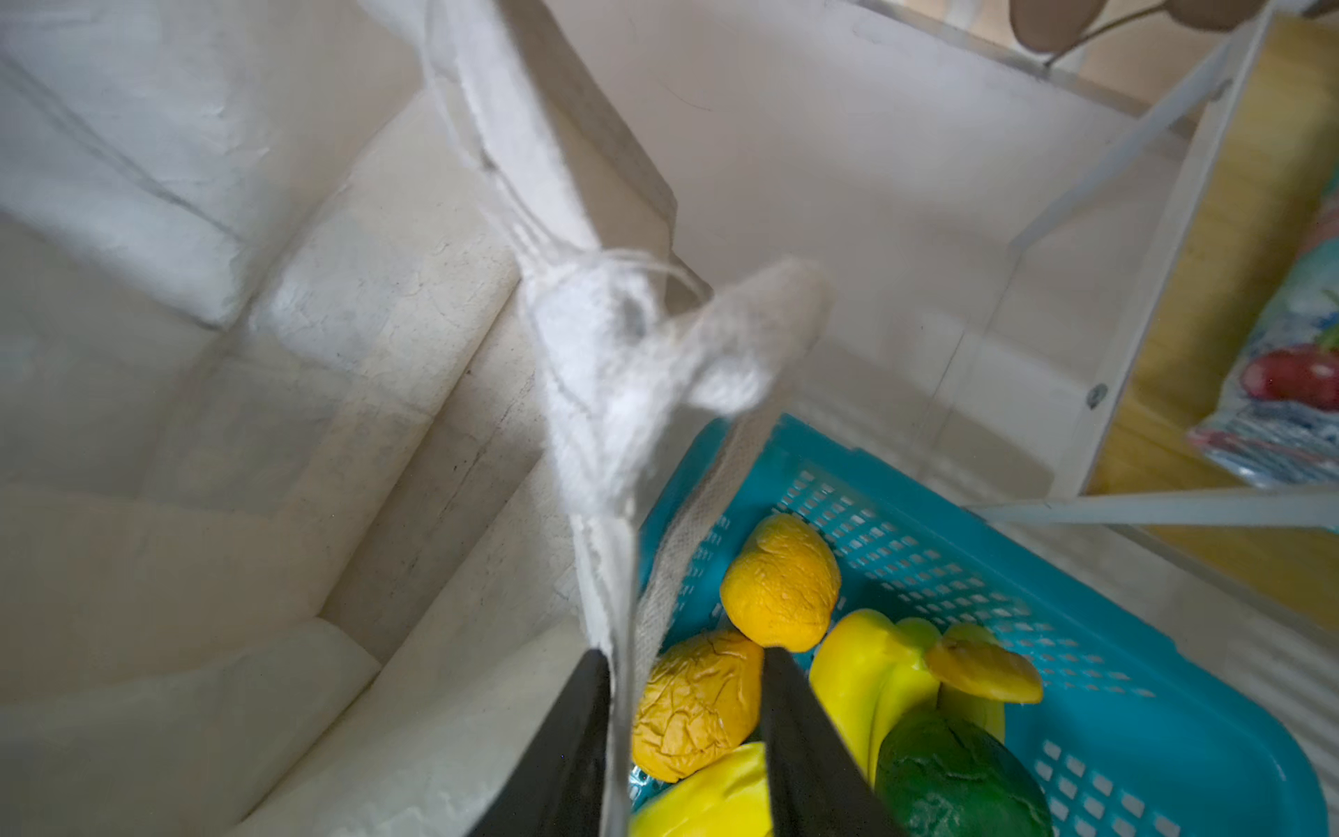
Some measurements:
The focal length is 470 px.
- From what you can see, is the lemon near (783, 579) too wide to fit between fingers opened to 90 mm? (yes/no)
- no
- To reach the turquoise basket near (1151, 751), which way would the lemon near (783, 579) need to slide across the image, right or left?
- right
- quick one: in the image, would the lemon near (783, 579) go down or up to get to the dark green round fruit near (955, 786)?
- down
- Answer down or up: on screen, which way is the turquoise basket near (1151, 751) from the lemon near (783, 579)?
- down
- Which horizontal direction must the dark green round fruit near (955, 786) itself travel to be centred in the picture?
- left
